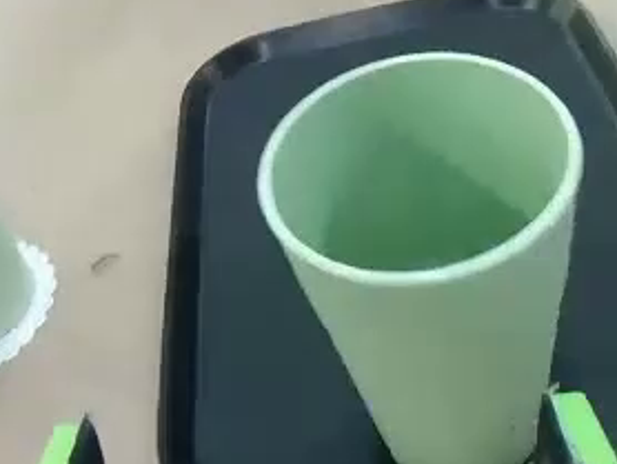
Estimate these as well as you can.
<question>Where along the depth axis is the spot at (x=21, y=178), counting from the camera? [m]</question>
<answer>0.512 meters</answer>
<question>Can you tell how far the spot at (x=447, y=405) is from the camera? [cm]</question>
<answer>24.3 centimeters</answer>
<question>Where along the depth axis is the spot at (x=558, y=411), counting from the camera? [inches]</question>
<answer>5.1 inches</answer>
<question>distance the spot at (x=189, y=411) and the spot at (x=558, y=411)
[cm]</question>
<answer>25.2 centimeters</answer>
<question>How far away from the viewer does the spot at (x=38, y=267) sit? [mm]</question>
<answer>452 millimeters</answer>
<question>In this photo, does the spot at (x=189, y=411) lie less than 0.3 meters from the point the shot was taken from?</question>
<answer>no</answer>
